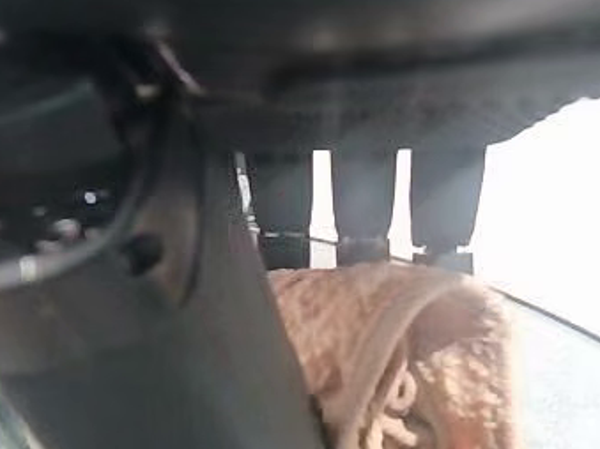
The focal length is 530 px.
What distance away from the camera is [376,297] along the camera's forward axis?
0.10 meters

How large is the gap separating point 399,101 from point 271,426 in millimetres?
43

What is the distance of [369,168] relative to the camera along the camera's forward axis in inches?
4.52

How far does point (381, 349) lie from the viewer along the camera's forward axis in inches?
3.44

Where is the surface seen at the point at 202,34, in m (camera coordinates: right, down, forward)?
(-0.009, -0.018, 0.054)

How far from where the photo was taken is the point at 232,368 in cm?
6.1

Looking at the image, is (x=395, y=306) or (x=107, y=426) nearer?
(x=107, y=426)

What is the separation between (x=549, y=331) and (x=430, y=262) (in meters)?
0.12

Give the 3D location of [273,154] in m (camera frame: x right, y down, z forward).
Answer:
(-0.006, -0.015, 0.118)

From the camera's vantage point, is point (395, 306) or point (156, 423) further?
point (395, 306)

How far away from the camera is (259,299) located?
65 millimetres

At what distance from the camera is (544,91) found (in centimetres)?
6.3

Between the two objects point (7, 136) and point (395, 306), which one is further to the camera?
point (395, 306)

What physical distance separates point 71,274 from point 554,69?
54mm

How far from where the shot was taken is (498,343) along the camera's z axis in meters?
0.10

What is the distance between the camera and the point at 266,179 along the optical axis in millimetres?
123

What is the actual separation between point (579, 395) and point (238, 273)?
169 mm

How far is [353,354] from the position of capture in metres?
0.09

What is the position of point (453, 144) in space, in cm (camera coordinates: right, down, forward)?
(2.3, -1.2, 8.1)

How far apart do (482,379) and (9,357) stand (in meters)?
0.08

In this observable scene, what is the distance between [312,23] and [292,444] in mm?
52
